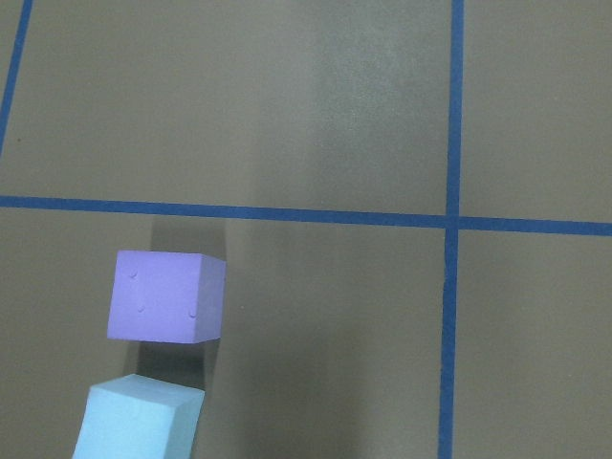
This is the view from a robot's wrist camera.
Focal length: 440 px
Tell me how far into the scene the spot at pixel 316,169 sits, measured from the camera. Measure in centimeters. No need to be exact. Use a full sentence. Seen from the camera, the spot at pixel 316,169 lies at a depth of 37 cm.
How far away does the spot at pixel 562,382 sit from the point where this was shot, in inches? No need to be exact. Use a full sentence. The estimated depth of the spot at pixel 562,382 from the camera is 13 in.
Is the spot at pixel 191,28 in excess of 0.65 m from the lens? no
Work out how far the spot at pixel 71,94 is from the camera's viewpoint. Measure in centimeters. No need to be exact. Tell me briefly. The depth of the spot at pixel 71,94 is 40 cm.
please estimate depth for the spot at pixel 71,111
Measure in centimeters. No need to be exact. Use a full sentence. The spot at pixel 71,111 lies at roughly 40 cm from the camera.
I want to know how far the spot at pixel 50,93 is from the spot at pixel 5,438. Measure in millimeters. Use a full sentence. The straight-line distance between the spot at pixel 50,93 and the spot at pixel 5,438 is 298 mm.
